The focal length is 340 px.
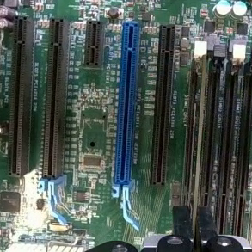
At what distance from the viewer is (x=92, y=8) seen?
0.20 metres

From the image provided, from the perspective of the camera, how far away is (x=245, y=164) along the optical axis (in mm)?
189

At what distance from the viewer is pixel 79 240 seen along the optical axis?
0.21 meters

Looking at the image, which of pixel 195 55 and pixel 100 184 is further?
pixel 100 184

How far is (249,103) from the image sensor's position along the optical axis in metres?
0.19

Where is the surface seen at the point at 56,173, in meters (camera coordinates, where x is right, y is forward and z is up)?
(-0.039, 0.196, -0.027)

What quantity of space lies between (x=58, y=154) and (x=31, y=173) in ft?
0.07

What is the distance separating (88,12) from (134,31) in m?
0.03

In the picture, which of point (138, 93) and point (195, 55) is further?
point (138, 93)

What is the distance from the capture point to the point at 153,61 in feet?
0.64

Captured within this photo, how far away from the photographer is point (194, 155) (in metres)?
0.19

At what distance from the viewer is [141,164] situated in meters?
0.20

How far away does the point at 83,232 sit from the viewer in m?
0.20

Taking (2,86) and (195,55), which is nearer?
(195,55)

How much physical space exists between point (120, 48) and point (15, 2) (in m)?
0.06

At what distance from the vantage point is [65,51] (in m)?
0.20

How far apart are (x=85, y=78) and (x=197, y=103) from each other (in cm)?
6.6

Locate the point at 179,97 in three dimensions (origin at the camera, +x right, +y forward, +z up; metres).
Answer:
(0.031, 0.194, 0.016)

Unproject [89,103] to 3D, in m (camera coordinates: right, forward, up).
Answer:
(-0.021, 0.200, 0.013)

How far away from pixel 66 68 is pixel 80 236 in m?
0.10

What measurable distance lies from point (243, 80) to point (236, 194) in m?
0.07
